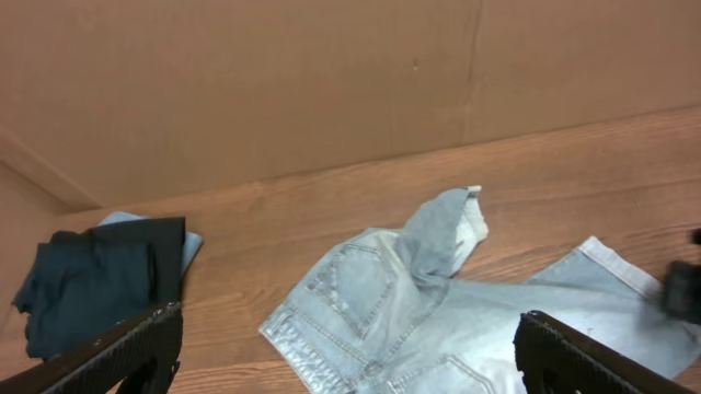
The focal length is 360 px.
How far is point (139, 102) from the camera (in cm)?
59.1
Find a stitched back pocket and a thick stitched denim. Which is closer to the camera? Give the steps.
Stitched back pocket: at (354, 282), depth ≈ 59.5 cm
Thick stitched denim: at (380, 327), depth ≈ 53.4 cm
Comparison: 53.4 < 59.5
Answer: thick stitched denim
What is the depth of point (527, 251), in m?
0.606
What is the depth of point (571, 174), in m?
0.680
